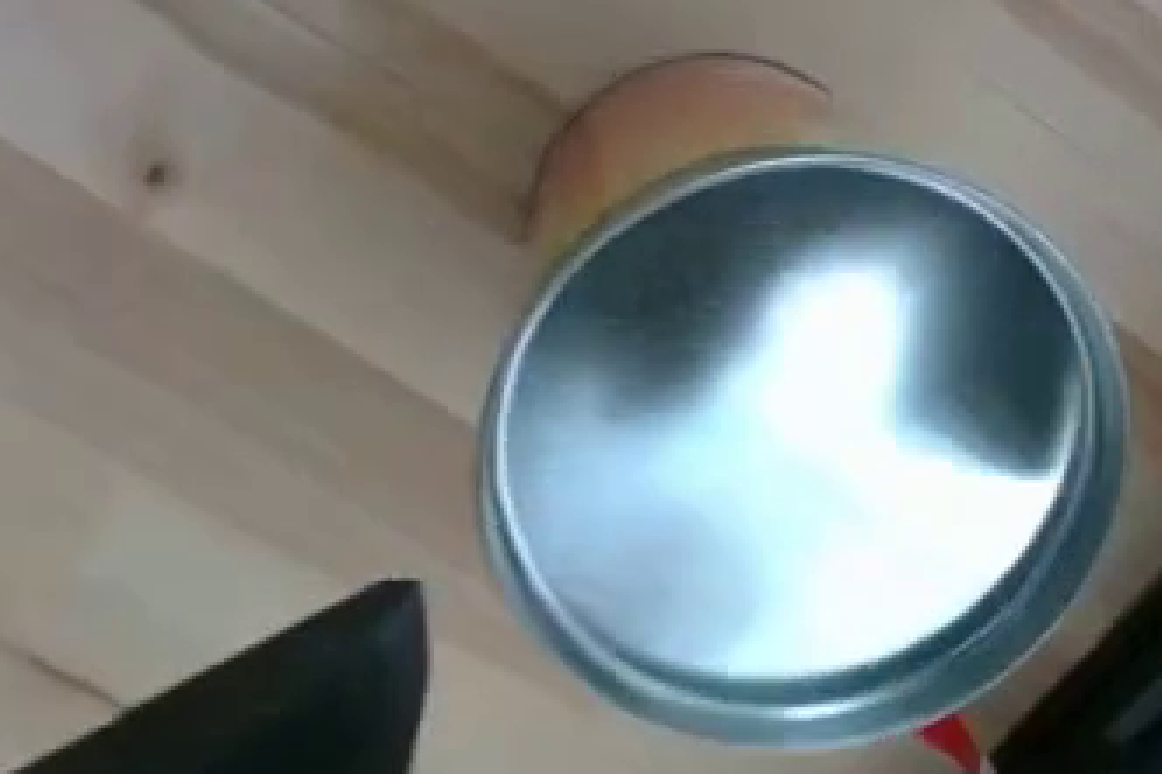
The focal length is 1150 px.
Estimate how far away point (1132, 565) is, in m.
0.241
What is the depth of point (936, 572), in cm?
13.2
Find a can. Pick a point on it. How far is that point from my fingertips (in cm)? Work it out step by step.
Where the fingertips would meet: pixel (829, 649), depth ≈ 10.9 cm
Can: pixel (803, 439), depth ≈ 12.7 cm
Forward = object depth − fingertip depth = 12.7 − 10.9 = 1.8 cm
Right of the fingertips ≈ -0.1 cm
Down from the fingertips ≈ -2.0 cm
Distance = √(forward² + right² + down²) = √(1.8² + (-0.1)² + (-2.0)²) = 2.7 cm
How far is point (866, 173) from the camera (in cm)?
11.5
